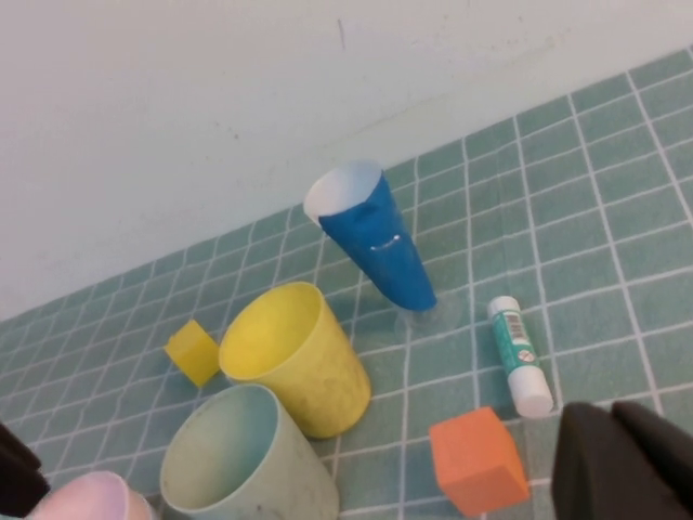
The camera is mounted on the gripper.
the spot at column 420, row 47–the spot at column 237, row 61 distance (inches) = 6.0
depth reading for the spot at column 237, row 61 (inches) = 21.8
the spot at column 629, row 142 distance from viewpoint (inches) = 18.5
the spot at column 470, row 402 range from camera (inches) = 15.0
